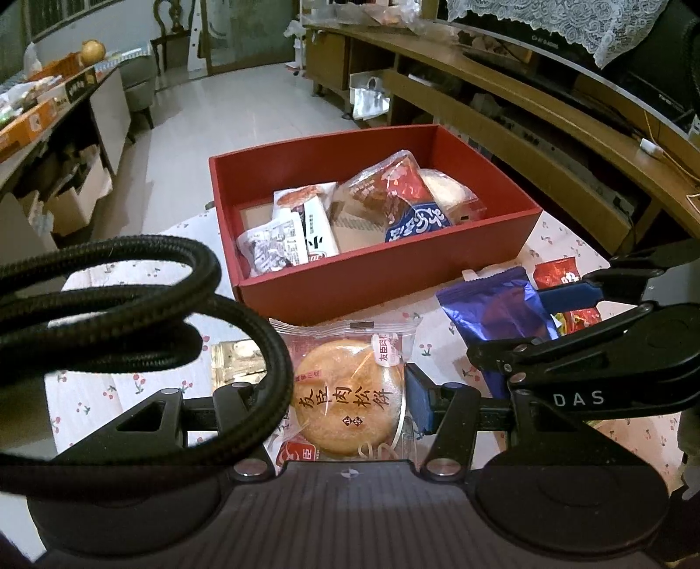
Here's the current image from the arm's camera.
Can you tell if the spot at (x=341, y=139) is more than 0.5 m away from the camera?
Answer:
No.
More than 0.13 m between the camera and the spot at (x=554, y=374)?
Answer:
No.
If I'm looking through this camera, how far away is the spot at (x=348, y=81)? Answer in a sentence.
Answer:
It's about 1.062 m away.
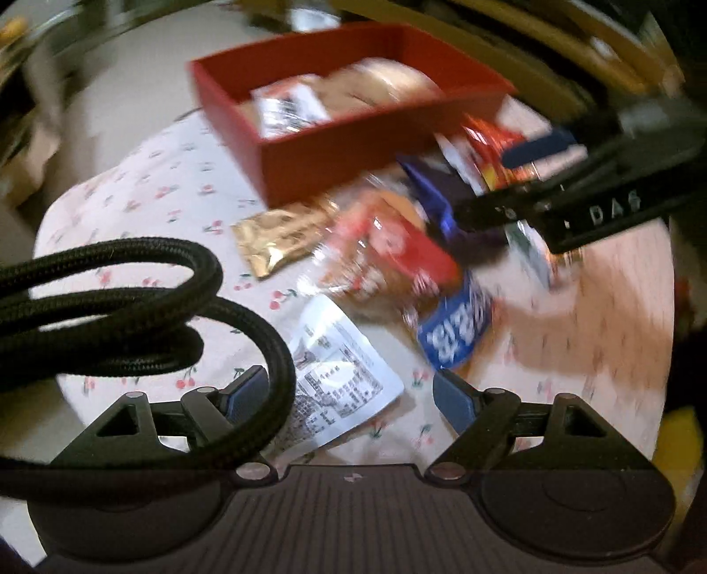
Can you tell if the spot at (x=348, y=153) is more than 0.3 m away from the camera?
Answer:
No.
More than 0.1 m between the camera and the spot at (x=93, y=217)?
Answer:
Yes.
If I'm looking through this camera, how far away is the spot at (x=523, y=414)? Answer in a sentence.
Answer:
It's about 0.083 m away.
